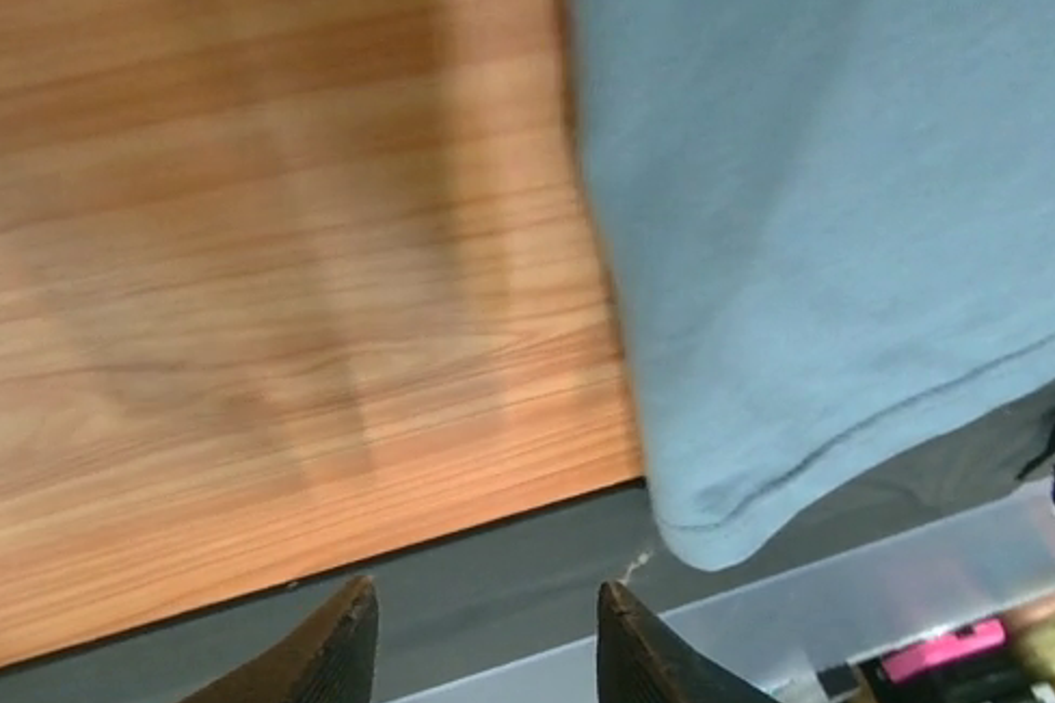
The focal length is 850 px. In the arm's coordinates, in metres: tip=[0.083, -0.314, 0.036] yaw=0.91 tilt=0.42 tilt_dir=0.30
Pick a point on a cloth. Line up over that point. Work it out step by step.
Cloth: pixel (876, 169)
Where the gripper would land: (432, 457)
Error right in the image: about 0.071 m
Error up in the image: about 0.052 m
Image right, in the arm's axes = (cos(yaw), sin(yaw)) = (cos(0.91), sin(0.91)) = (0.614, 0.790)
Image up, in the arm's axes = (-sin(yaw), cos(yaw)) = (-0.790, 0.614)
Move = error right * image right + error up * image up = 0.071 * (0.614, 0.790) + 0.052 * (-0.790, 0.614) = (0.003, 0.088) m
Target = tip + move = (0.083, -0.314) + (0.003, 0.088) = (0.086, -0.226) m
Distance to move = sqrt(0.003^2 + 0.088^2) = 0.088 m
Lined up to begin with (within 0.02 m)? 0.088 >= 0.02, so no
